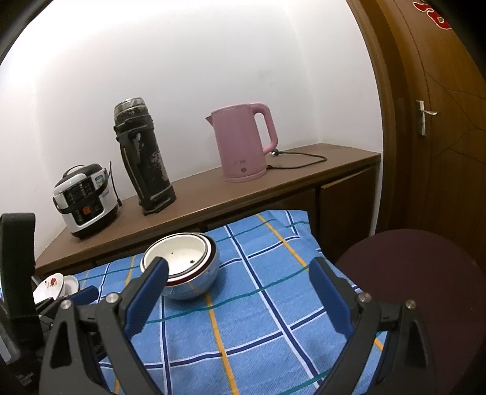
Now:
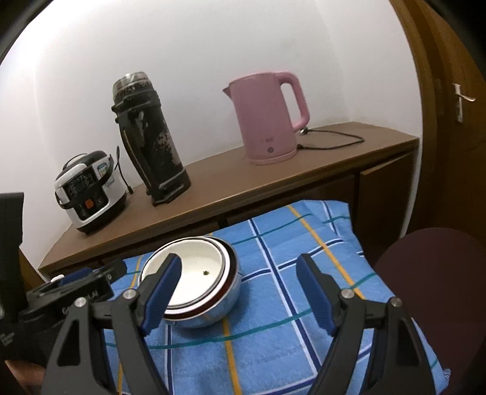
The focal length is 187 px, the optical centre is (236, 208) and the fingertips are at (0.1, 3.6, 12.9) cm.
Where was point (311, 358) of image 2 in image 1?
[276, 318]
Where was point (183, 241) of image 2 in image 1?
[173, 236]
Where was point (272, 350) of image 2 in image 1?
[245, 313]
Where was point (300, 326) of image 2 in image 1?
[265, 295]
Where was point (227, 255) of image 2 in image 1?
[209, 243]
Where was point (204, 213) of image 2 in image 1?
[188, 220]
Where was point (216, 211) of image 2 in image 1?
[198, 218]
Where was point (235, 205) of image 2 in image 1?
[213, 214]
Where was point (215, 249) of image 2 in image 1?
[199, 240]
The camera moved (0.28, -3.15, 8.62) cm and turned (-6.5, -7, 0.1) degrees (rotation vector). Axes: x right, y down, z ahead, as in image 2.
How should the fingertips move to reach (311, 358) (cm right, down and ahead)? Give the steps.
In image 1: (276, 318)
Lens distortion: too large to triangulate
Estimated depth ≈ 12.7 cm
Right of the camera ≈ 7.3 cm
Down from the camera ≈ 14.8 cm
Offset = (right, down, depth) - fingertips = (7.3, 14.8, 12.7) - (0.1, 3.6, 12.9) = (7.2, 11.2, -0.2) cm
Between the fingers? no
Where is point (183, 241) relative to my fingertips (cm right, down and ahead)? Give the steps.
In image 1: (173, 236)
Lens distortion: small
With the camera's turn undone = (173, 236) rotated by (6.5, 7, -0.1) degrees = (198, 214)
Parallax in y = 214 - 241 = -27 px
Pixels from centre = 214 - 208 = 6 px
Depth = (focal length · move down - pixels from centre · move ahead) / parallax = (187 · (-3.15) - 6 · 8.62) / (-27) = (-589.05 - 51.72) / (-27) = -640.77 / (-27) = 23.7 cm
Right of the camera ≈ -7.1 cm
Down from the camera ≈ 4.4 cm
Offset = (right, down, depth) - fingertips = (-7.1, 4.4, 23.7) - (0.1, 3.6, 12.9) = (-7.2, 0.8, 10.8) cm
Between the fingers? no
